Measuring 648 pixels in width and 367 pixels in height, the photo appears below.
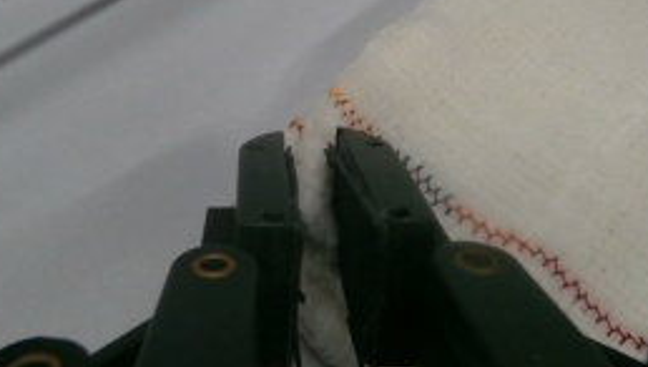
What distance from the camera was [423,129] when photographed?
0.320 feet

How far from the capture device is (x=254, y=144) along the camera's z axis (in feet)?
0.307

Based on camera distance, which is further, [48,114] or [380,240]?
[48,114]

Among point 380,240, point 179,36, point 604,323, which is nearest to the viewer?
point 380,240

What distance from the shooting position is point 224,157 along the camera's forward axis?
11.7 centimetres

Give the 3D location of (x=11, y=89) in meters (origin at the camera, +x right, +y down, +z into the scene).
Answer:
(-0.069, -0.021, 0.111)

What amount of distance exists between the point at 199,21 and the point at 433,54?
5.8 cm

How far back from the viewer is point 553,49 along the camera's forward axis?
11.0 centimetres

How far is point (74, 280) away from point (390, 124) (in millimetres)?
67

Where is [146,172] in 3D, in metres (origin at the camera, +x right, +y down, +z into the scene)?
(-0.038, -0.002, 0.112)

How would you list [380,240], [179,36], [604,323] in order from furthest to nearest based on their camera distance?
[179,36] > [604,323] > [380,240]

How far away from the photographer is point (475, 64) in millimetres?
104

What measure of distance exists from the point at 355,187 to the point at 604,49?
0.065m

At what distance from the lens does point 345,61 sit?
0.133m

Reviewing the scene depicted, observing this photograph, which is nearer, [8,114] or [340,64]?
[8,114]

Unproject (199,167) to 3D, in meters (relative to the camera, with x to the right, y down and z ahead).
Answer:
(-0.027, -0.004, 0.115)

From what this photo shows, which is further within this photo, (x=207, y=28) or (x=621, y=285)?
(x=207, y=28)

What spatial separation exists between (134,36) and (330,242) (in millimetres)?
71

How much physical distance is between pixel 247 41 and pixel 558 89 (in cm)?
6.8

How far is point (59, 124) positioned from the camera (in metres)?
0.111

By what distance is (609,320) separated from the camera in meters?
0.094

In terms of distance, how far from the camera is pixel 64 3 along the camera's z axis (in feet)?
0.399
